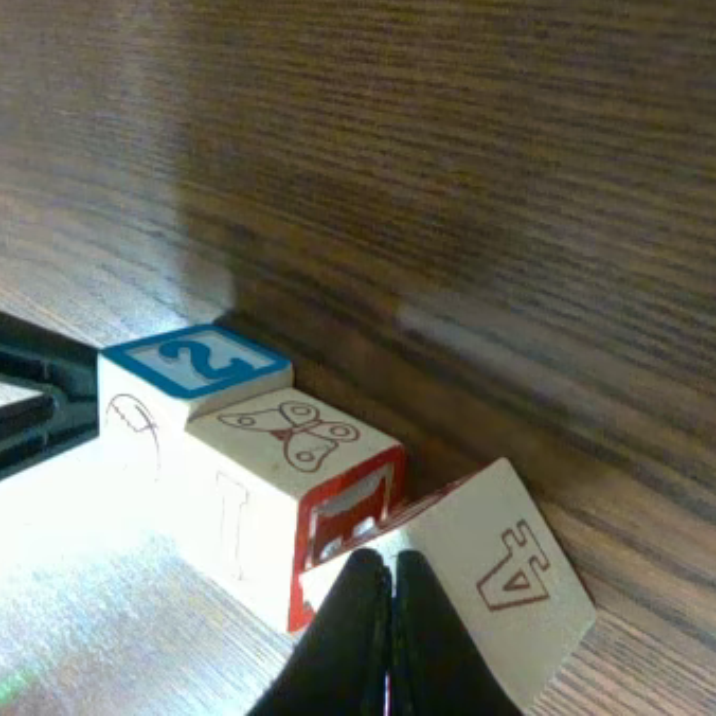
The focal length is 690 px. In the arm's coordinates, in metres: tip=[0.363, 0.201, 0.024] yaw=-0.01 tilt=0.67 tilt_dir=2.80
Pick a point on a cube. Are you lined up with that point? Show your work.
Cube: at (280, 473)
Where the gripper would land if lowered vertically: (442, 540)
Offset right in the image ≈ -0.028 m
Offset up in the image ≈ 0.006 m
Image right, in the arm's axes = (cos(yaw), sin(yaw)) = (cos(-0.01), sin(-0.01)) = (1.000, -0.010)
Image up, in the arm's axes = (-sin(yaw), cos(yaw)) = (0.010, 1.000)
Move = offset right × image right + offset up × image up = -0.028 × (1.000, -0.010) + 0.006 × (0.010, 1.000) = (-0.028, 0.006) m
Target = tip + move = (0.363, 0.201) + (-0.028, 0.006) = (0.335, 0.207) m
Distance to move = √((-0.028)² + 0.006²) = 0.029 m
Lined up (within 0.02 m)? 0.029 ≥ 0.02, so no
